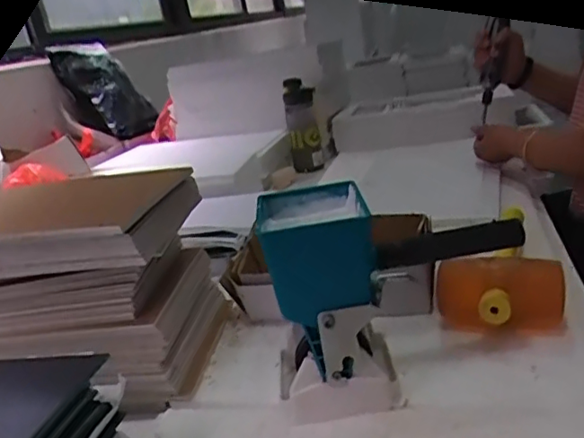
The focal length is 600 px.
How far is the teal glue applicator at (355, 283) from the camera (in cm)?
53.4
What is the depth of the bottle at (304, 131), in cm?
145.8
